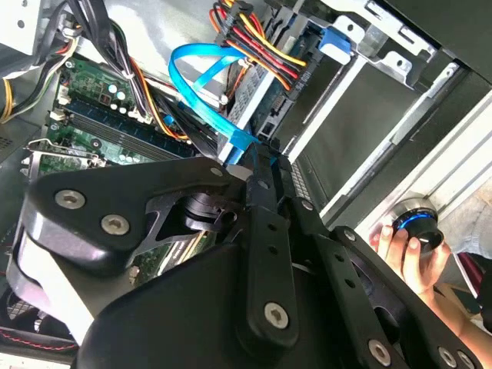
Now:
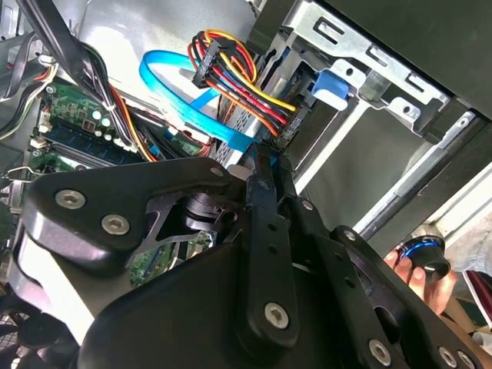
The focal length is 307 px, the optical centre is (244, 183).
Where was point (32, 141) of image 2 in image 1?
[52, 113]
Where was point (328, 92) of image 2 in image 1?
[334, 46]
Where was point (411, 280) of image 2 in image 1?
[407, 250]
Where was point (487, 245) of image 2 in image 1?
[480, 225]
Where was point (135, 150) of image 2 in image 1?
[149, 121]
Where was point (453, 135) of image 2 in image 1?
[440, 85]
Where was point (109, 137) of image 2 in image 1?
[124, 111]
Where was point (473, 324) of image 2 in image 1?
[467, 311]
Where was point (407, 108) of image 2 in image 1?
[400, 61]
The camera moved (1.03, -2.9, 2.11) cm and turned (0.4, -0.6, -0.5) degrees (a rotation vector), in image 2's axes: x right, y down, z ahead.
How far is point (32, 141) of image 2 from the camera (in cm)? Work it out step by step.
Match in image 1: (52, 113)
Lens distortion: small
With the camera's turn undone = (52, 113) rotated by (-0.4, 0.6, 0.5) degrees = (57, 114)
Parallax in y = 114 − 141 = -27 px
Pixels from centre = 114 − 183 = -69 px
Depth = (focal length × move down − pixels from centre × move ahead) ÷ parallax = (307 × (-2.9) − (-69) × 2.11) ÷ (-27) = (-890.3 − (-145.59)) ÷ (-27) = -744.71 ÷ (-27) = 27.6 cm
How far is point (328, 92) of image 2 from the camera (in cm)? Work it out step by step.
Match in image 1: (334, 46)
Lens distortion: small
With the camera's turn undone = (334, 46) rotated by (-0.4, 0.6, 0.5) degrees = (338, 49)
Parallax in y = 49 − 92 = -43 px
Pixels from centre = 49 − 183 = -134 px
Depth = (focal length × move down − pixels from centre × move ahead) ÷ parallax = (307 × (-2.9) − (-134) × 2.11) ÷ (-43) = (-890.3 − (-282.74)) ÷ (-43) = -607.56 ÷ (-43) = 14.1 cm
